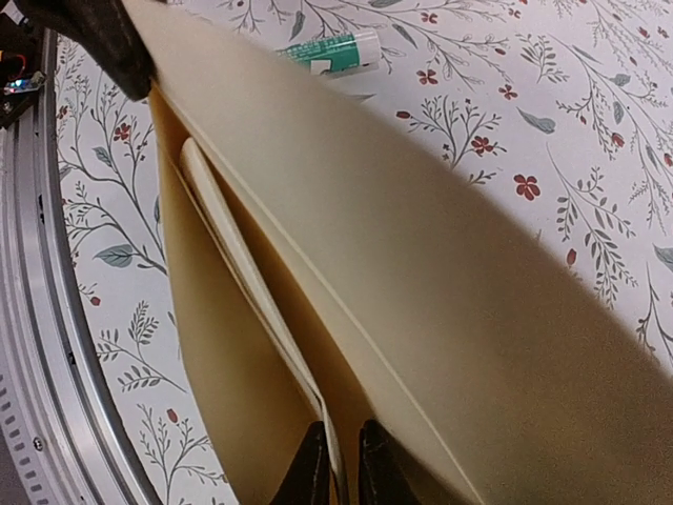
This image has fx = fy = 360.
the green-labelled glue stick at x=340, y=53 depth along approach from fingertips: 16 centimetres
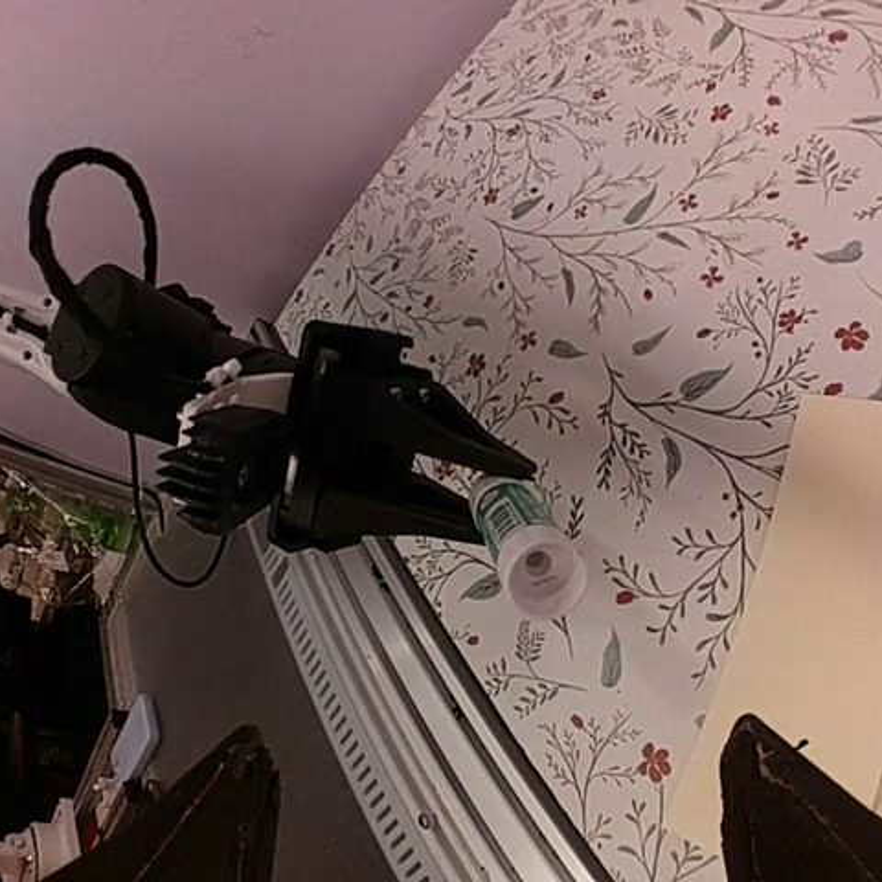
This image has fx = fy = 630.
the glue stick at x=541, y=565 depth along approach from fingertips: 8 centimetres
